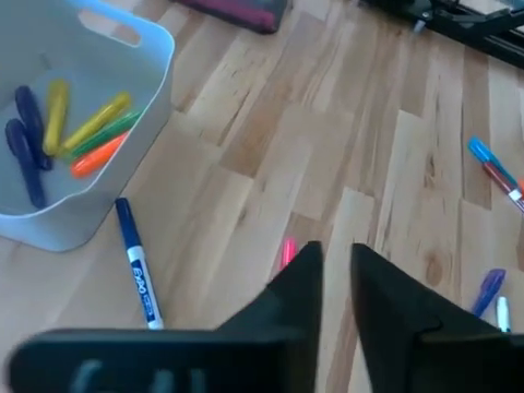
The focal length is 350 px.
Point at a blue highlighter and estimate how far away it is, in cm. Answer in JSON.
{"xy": [15, 131], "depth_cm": 29.4}
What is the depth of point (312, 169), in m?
0.370
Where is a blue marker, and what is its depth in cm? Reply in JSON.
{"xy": [131, 240], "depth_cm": 27.9}
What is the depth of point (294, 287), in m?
0.073
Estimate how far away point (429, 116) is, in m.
0.458
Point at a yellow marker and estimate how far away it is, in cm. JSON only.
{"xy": [109, 110], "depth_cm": 32.8}
